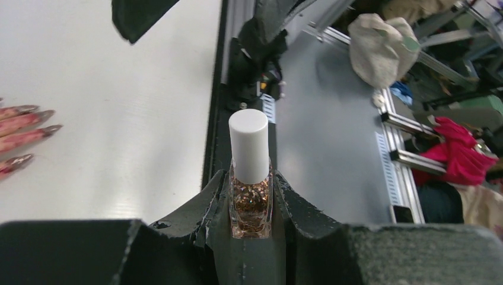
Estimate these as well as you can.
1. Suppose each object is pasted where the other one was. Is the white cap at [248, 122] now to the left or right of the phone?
right
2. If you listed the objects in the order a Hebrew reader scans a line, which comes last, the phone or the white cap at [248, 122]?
the white cap
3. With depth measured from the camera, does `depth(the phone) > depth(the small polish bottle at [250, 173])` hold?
yes
